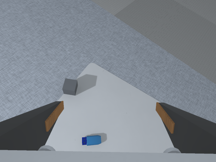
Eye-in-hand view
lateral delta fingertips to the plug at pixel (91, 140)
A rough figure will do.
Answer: The side offset from the fingertips to the plug at pixel (91, 140) works out to 4 centimeters left.
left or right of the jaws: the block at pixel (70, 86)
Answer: In this image, the block at pixel (70, 86) sits on the gripper's left.
